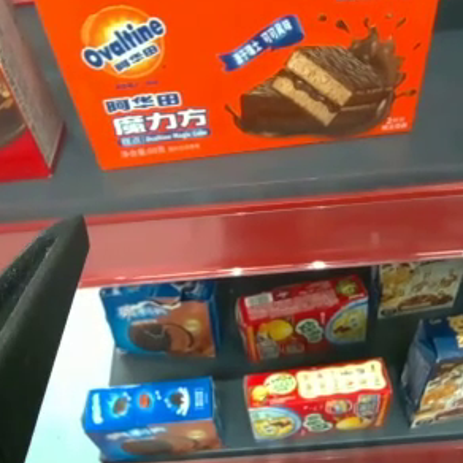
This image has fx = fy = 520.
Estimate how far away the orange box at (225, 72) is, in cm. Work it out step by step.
Physical span ≈ 14.7 cm
Edge pixels: (62, 72), (422, 72)
Span in the image = 422 - 62 = 360 px
Depth = focal length × physical span / span in the image = 520 × 14.7 / 360 = 21.2 cm
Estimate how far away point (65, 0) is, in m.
0.188
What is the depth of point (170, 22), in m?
0.196
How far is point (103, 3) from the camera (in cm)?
18.9
